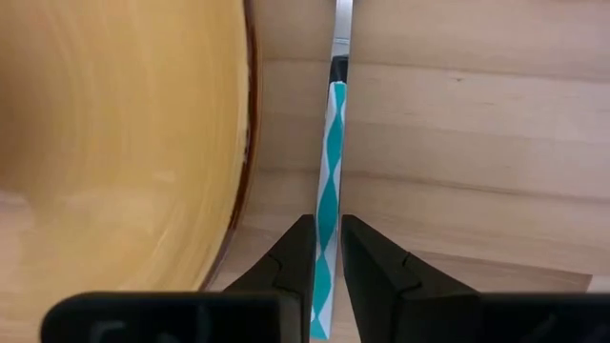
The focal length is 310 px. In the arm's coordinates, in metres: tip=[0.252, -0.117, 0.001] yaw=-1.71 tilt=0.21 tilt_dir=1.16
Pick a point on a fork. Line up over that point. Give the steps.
Fork: at (328, 171)
Spot straight below the gripper: (332, 223)
Offset right in the picture ≈ -0.002 m
Offset up in the picture ≈ 0.018 m
Picture right, in the arm's axes = (cos(yaw), sin(yaw)) = (cos(-1.71), sin(-1.71)) = (-0.139, -0.990)
Picture up, in the arm's axes = (-sin(yaw), cos(yaw)) = (0.990, -0.139)
Move = offset right × picture right + offset up × picture up = -0.002 × (-0.139, -0.990) + 0.018 × (0.990, -0.139) = (0.018, -0.001) m
Goal = tip + move = (0.252, -0.117) + (0.018, -0.001) = (0.270, -0.118) m
Length of the move = √(0.018² + (-0.001)²) = 0.018 m
Lined up to begin with (within 0.02 m)? 0.018 < 0.02, so yes
